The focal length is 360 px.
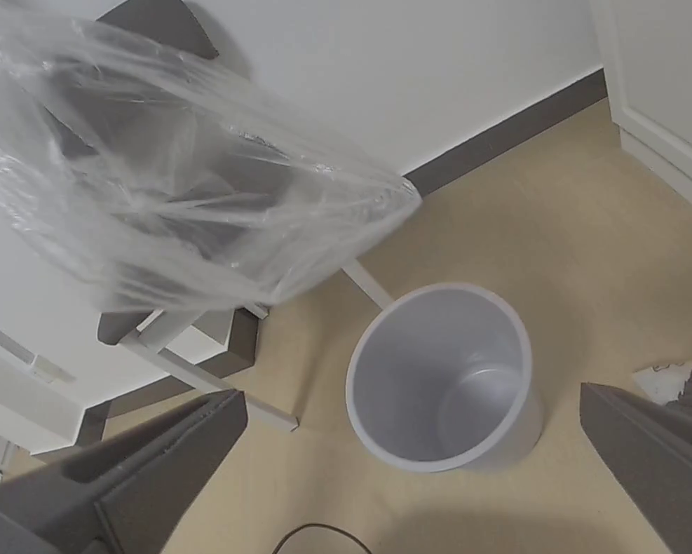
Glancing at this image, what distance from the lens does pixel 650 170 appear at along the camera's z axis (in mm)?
576

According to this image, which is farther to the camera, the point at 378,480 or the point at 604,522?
the point at 378,480

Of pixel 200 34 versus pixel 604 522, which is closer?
pixel 604 522

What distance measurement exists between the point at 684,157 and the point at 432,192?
62.7 centimetres

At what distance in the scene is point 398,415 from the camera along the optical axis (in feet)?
1.692

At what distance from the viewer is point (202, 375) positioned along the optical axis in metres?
0.629

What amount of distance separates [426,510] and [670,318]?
1.624 feet

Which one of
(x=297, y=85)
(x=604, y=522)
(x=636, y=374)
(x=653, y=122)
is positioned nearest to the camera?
(x=604, y=522)

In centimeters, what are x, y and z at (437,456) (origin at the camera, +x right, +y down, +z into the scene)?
(12.9, 27.4, 51.9)

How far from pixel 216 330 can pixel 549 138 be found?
992 millimetres

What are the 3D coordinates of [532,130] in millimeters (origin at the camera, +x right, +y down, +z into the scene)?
(494, -382, 830)

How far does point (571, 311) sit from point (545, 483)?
0.947 ft

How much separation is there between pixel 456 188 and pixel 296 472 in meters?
0.771

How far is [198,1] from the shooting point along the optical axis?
23.10 inches

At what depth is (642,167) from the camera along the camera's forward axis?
23.42 inches

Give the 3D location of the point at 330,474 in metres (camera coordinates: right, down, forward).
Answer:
(-0.038, 0.375, 0.666)

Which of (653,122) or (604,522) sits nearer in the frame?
(604,522)

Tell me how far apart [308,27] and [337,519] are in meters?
0.943

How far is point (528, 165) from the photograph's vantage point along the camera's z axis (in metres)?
0.805

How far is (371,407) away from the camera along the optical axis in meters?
0.466

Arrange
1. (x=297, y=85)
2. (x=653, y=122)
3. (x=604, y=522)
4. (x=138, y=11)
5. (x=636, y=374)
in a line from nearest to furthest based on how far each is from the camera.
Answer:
(x=604, y=522) → (x=636, y=374) → (x=653, y=122) → (x=138, y=11) → (x=297, y=85)

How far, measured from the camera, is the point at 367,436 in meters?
0.404

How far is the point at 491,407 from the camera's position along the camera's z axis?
22.01 inches
